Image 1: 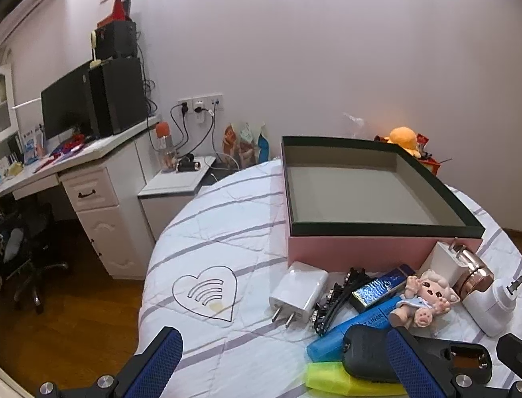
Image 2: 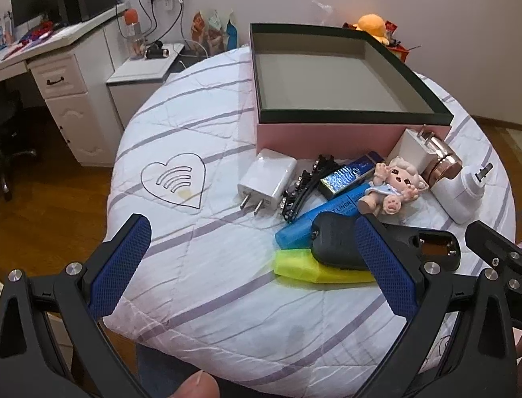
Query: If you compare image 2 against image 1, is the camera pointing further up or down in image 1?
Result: up
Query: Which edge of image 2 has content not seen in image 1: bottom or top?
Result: bottom
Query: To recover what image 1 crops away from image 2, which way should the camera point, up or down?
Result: down
